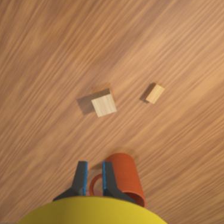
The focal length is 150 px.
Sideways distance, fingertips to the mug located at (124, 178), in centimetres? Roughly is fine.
Right 6 cm.
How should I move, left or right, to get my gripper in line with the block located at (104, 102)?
Right.
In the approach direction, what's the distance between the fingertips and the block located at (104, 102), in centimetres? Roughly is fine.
15 cm.
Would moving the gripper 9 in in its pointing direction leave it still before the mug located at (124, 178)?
No.
